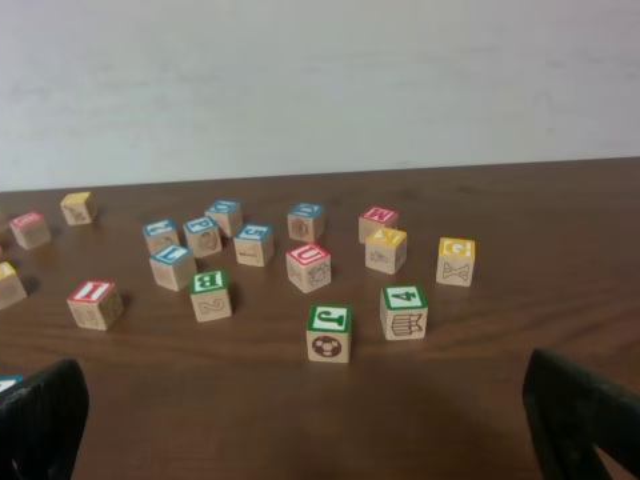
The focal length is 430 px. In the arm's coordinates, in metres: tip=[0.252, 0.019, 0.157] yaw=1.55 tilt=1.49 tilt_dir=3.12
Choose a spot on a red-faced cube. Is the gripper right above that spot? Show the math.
Red-faced cube: pixel (96, 307)
Going straight down, the gripper lands: below the picture
Gap right in the picture ≈ -0.179 m
Gap up in the picture ≈ 0.217 m
Picture right, in the arm's axes = (cos(yaw), sin(yaw)) = (cos(1.55), sin(1.55)) = (0.021, 1.000)
Picture up, in the arm's axes = (-sin(yaw), cos(yaw)) = (-1.000, 0.021)
Move = gap right * picture right + gap up * picture up = -0.179 * (0.021, 1.000) + 0.217 * (-1.000, 0.021) = (-0.221, -0.174) m
New position = tip + move = (0.252, 0.019) + (-0.221, -0.174) = (0.031, -0.155) m
Distance to move = sqrt((-0.221)^2 + (-0.174)^2) = 0.281 m
Lined up (within 0.02 m)? 0.281 >= 0.02, so no
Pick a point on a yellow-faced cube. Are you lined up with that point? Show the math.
Yellow-faced cube: pixel (455, 264)
Going straight down, the gripper lands: below the picture
Gap right in the picture ≈ 0.126 m
Gap up in the picture ≈ 0.253 m
Picture right, in the arm's axes = (cos(yaw), sin(yaw)) = (cos(1.55), sin(1.55)) = (0.021, 1.000)
Picture up, in the arm's axes = (-sin(yaw), cos(yaw)) = (-1.000, 0.021)
Move = gap right * picture right + gap up * picture up = 0.126 * (0.021, 1.000) + 0.253 * (-1.000, 0.021) = (-0.250, 0.131) m
New position = tip + move = (0.252, 0.019) + (-0.250, 0.131) = (0.002, 0.150) m
Distance to move = sqrt((-0.250)^2 + 0.131^2) = 0.282 m
Lined up (within 0.02 m)? 0.282 >= 0.02, so no
